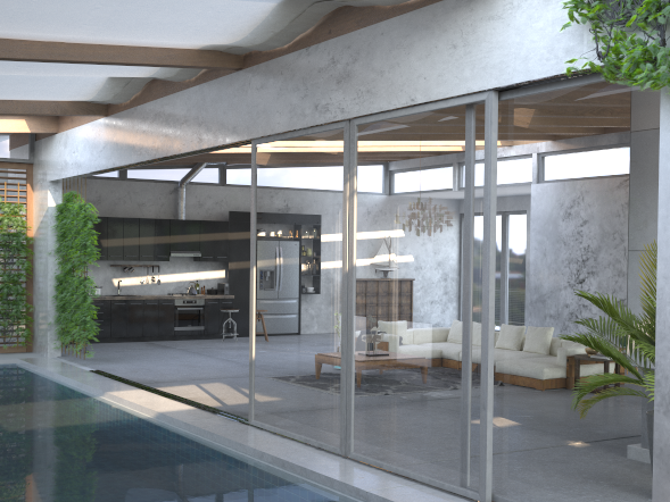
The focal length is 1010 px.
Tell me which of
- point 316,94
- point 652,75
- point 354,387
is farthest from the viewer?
point 316,94

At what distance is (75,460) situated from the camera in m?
8.35

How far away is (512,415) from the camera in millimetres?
6467

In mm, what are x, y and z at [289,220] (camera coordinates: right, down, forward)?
(-400, -267, 9065)

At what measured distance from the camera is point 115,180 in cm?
1934

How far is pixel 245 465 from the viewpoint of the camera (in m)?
8.15

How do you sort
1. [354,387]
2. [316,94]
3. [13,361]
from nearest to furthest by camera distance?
[354,387], [316,94], [13,361]

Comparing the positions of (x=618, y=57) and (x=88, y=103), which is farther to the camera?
(x=88, y=103)

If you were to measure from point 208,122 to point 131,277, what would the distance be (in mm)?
9376

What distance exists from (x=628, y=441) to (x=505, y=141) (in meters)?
2.13

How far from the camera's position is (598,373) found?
19.0 ft

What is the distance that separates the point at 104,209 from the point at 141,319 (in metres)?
2.18

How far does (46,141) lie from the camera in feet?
53.3

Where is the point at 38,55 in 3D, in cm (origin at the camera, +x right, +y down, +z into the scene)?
(-255, -169, 902)

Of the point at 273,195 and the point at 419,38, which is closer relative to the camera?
the point at 419,38

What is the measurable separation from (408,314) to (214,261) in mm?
13239

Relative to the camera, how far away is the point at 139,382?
13.0 m

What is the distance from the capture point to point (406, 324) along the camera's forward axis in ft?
24.3

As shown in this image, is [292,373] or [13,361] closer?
[292,373]

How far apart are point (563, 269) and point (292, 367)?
3.52 m

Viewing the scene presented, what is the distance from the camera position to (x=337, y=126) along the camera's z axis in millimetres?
8329

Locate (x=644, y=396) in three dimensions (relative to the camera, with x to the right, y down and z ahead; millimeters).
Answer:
(1721, 813, 5480)

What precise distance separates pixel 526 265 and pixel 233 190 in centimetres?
1455
